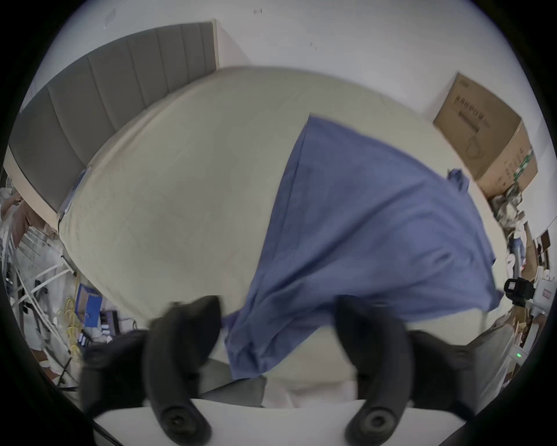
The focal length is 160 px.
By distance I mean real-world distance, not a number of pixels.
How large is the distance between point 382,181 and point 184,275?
1.018 ft

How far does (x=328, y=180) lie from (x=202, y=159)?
199 millimetres

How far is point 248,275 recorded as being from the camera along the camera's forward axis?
15.9 centimetres

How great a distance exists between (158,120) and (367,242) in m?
0.537

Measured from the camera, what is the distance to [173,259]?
15.8 centimetres

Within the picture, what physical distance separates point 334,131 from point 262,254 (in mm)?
292

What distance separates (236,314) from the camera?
0.140 metres

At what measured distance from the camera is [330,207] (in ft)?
0.672

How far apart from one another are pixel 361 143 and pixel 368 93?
0.593m

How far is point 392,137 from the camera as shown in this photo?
335 mm

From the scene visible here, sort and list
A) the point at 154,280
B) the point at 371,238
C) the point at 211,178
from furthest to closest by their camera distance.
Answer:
1. the point at 211,178
2. the point at 371,238
3. the point at 154,280

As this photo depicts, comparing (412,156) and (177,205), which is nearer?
(177,205)

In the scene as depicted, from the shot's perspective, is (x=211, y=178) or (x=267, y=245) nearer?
(x=267, y=245)

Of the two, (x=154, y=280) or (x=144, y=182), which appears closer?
(x=154, y=280)

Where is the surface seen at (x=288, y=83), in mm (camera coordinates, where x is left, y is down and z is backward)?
(-35, -507, -455)

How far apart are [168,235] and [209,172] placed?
10.7 cm

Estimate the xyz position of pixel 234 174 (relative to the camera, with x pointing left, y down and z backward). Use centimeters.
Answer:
(6.2, -7.0, -22.0)

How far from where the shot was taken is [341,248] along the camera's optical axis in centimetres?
17.9

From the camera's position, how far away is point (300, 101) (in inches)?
14.29

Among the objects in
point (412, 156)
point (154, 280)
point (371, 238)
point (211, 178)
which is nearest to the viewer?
point (154, 280)

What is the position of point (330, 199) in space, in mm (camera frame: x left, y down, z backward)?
(-69, -32, -211)

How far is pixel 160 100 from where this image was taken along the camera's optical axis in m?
0.401

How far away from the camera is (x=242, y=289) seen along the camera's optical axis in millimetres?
152
